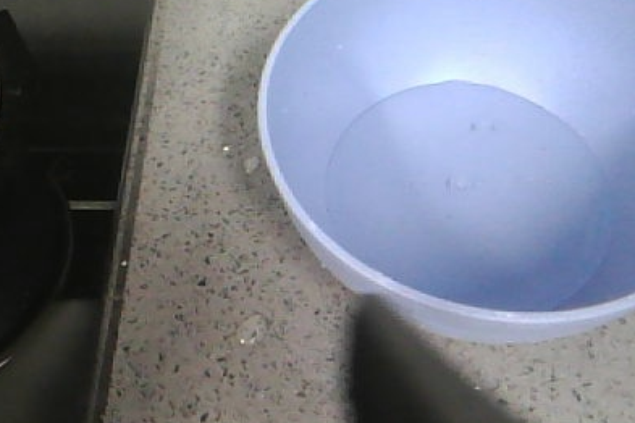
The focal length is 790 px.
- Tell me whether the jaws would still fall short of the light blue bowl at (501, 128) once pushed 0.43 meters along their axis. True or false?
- False
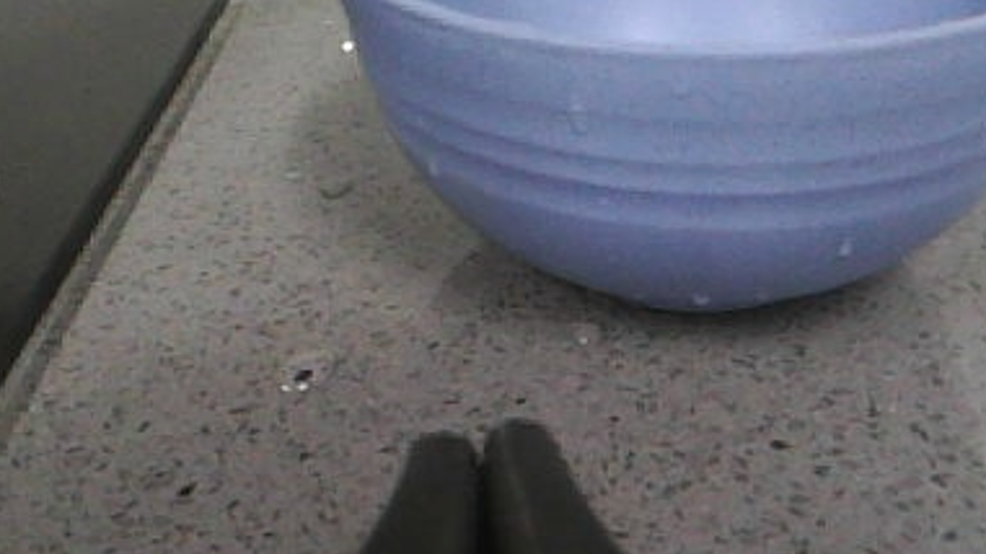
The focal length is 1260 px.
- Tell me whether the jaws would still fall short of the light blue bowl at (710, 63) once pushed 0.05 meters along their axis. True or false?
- True
